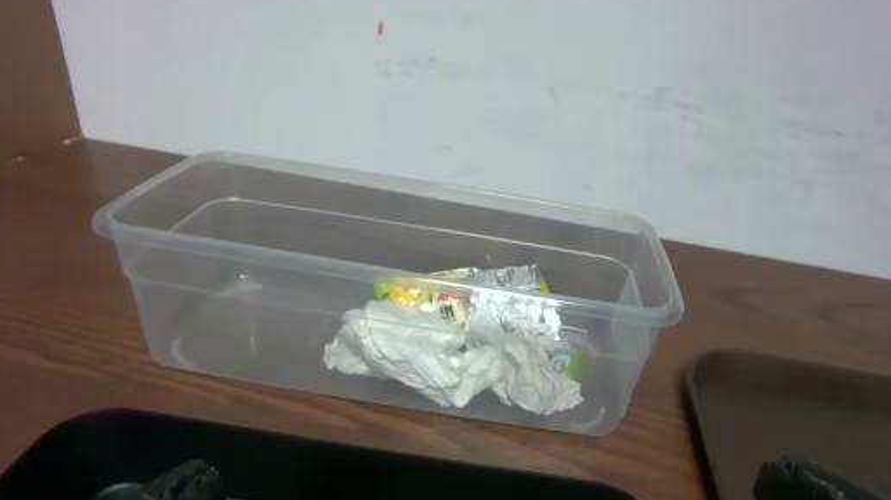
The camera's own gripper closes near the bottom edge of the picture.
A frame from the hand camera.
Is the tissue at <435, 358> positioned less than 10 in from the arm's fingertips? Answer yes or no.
Yes

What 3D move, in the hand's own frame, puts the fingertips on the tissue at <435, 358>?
Left by 1.1 in / down by 4.0 in / forward by 7.7 in

